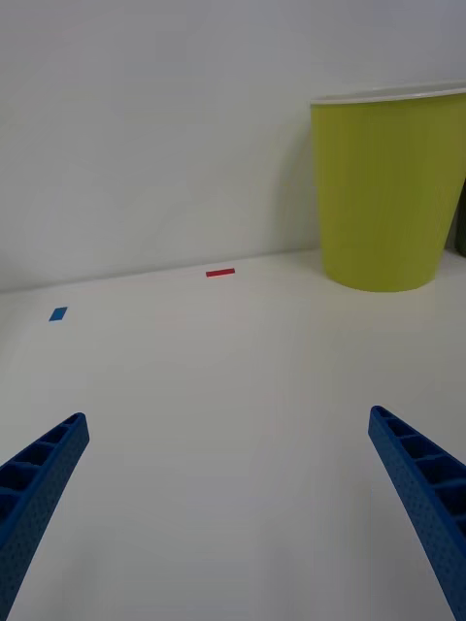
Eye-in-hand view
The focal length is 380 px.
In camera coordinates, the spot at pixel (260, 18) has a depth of 47 cm.
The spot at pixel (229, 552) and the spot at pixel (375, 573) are 8 cm apart.
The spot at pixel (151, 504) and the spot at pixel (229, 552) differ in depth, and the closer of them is the spot at pixel (229, 552).
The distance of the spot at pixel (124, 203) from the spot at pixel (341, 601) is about 54 cm.
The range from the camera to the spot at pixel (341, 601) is 20 cm.
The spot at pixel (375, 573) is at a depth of 21 cm.
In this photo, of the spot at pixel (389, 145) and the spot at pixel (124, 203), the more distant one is the spot at pixel (124, 203).
